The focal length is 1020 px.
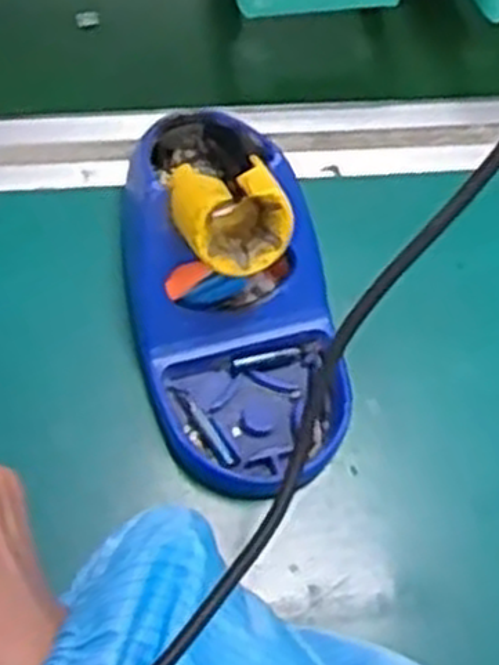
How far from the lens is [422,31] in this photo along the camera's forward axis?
0.50m

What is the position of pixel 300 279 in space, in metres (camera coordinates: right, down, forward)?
(0.020, -0.021, 0.413)

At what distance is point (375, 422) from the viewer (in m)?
0.43

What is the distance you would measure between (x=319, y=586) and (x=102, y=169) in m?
0.20

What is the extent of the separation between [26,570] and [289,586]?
105mm

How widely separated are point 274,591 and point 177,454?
65mm

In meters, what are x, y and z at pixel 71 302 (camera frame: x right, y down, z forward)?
(-0.077, -0.013, 0.436)

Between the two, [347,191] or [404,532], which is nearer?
[404,532]

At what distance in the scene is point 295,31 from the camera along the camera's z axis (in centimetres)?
49.5

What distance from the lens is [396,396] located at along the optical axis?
434 mm

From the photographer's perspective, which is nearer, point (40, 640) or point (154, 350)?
point (40, 640)

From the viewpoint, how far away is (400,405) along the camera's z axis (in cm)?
43.2

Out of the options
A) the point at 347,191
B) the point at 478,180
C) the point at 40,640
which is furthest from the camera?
the point at 347,191

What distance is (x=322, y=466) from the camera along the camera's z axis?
415 millimetres

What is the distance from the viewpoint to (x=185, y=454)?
0.41 meters

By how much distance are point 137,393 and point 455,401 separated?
13.3 centimetres

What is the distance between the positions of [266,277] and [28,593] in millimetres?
160

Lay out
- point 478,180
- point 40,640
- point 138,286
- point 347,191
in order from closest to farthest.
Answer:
point 478,180, point 40,640, point 138,286, point 347,191

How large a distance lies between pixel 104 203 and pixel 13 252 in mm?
45

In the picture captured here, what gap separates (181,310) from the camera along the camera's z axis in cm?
40.7

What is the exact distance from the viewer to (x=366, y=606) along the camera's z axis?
39.8cm

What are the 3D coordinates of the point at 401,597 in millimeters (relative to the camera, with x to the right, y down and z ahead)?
(59, 103, 401)

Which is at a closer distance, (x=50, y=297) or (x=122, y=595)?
(x=122, y=595)
